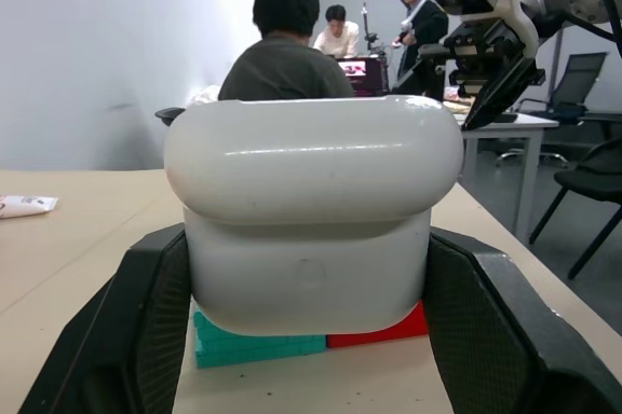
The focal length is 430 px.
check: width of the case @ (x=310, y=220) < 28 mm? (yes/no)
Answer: No
